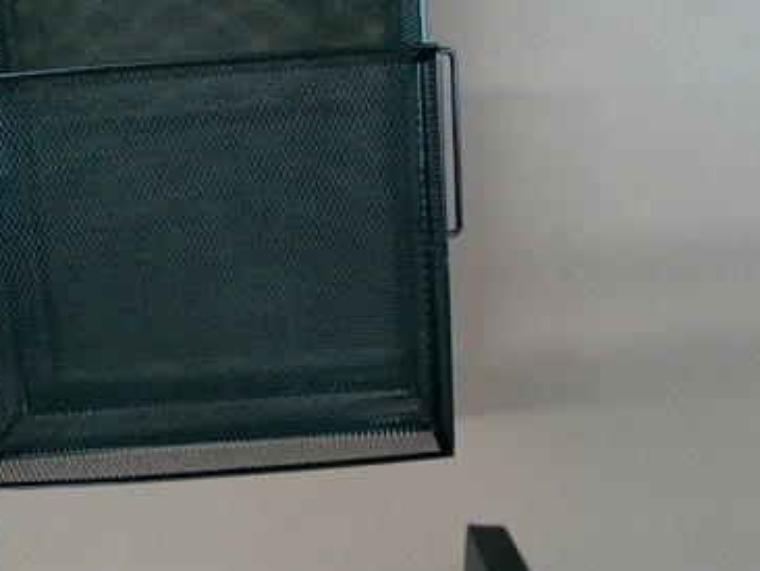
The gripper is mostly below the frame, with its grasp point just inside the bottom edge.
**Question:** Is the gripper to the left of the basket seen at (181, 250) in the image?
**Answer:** No.

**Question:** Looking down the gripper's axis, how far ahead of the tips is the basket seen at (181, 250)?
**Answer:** About 36.7 centimeters.

